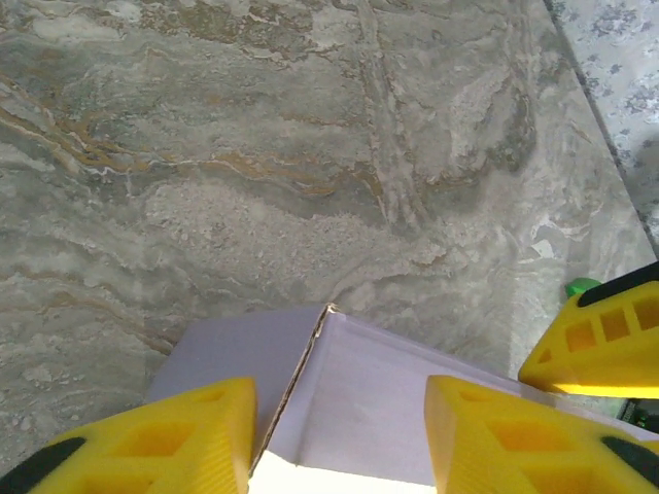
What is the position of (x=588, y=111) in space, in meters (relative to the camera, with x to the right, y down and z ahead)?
(0.326, -0.175, 0.513)

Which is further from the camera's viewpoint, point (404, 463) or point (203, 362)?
point (203, 362)

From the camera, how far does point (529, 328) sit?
37.7 cm

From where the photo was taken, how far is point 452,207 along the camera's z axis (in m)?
0.35

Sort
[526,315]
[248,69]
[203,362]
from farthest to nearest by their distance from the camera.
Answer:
1. [526,315]
2. [248,69]
3. [203,362]

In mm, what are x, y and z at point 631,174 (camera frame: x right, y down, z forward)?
(445, -110, 599)

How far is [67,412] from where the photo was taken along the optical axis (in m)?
0.18

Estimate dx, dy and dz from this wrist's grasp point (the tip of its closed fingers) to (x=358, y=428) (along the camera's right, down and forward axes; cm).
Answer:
(0.5, 1.0, 0.8)

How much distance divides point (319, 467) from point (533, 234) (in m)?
0.38

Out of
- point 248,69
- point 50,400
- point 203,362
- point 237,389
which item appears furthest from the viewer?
point 248,69

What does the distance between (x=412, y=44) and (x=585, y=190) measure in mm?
282

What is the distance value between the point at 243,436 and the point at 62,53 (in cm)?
22.5

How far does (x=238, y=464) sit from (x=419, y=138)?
30.8 cm

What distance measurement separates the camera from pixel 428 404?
89 millimetres

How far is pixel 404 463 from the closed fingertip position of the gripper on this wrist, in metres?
0.03

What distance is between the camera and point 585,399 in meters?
0.41

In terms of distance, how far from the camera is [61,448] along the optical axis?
61mm

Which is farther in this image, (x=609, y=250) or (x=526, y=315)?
(x=609, y=250)

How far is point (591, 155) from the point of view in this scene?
0.50m

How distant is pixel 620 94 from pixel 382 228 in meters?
0.49

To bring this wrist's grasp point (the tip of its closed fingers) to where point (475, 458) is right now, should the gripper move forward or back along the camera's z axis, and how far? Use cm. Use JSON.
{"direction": "back", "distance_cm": 3.1}

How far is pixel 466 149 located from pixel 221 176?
0.23m

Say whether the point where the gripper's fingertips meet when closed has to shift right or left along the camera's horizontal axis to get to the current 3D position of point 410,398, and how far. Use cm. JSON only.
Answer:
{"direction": "right", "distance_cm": 1.9}

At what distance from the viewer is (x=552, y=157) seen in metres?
0.45

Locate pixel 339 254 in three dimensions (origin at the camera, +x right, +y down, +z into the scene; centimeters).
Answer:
(0.3, 0.5, 27.8)

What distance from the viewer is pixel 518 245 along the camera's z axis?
1.272ft

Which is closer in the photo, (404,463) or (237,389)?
(237,389)
